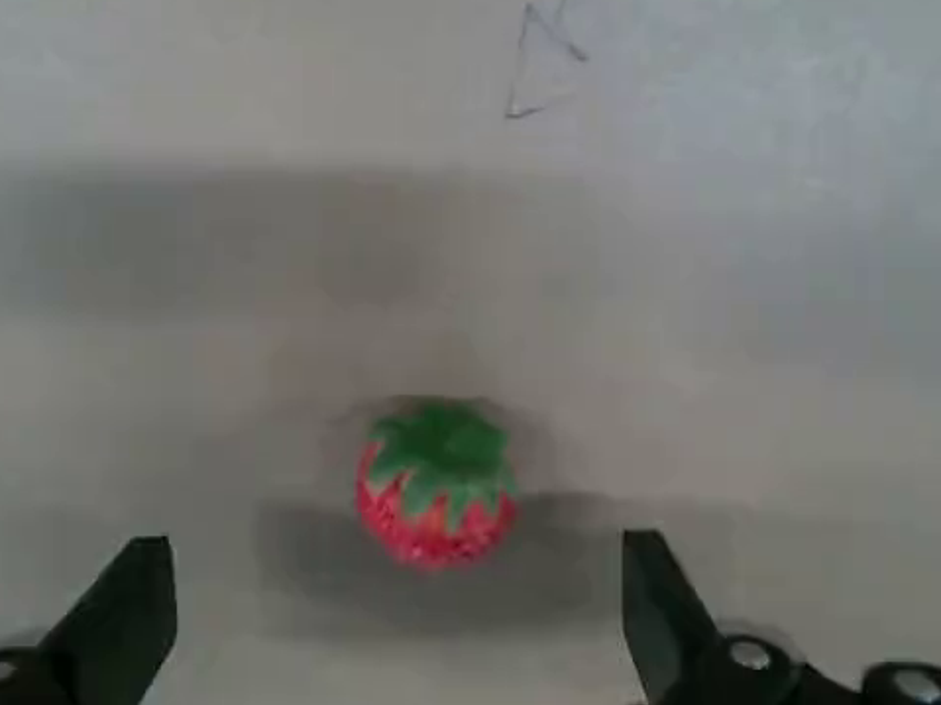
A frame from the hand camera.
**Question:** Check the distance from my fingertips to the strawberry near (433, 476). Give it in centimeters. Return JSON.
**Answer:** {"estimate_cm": 1.8}

